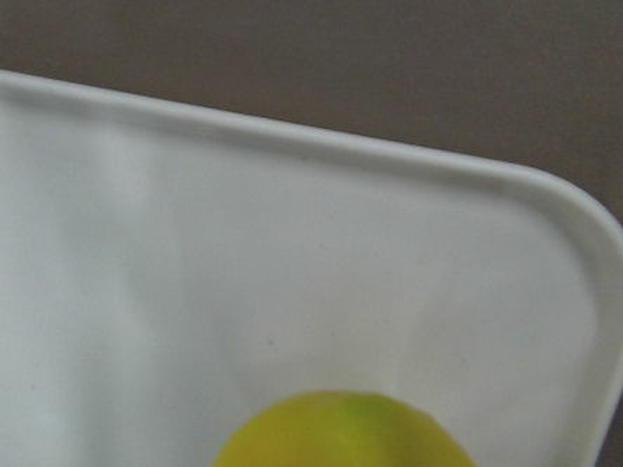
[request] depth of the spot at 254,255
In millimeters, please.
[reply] Somewhere near 174mm.
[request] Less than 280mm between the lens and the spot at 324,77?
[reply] Yes.
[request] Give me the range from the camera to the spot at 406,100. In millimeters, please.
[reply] Approximately 155mm.
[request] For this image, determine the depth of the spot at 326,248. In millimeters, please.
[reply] 170mm or so.
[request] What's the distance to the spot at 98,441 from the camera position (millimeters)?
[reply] I'd estimate 206mm.
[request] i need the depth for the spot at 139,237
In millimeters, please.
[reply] Looks like 179mm.
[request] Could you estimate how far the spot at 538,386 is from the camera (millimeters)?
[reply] Its depth is about 170mm.
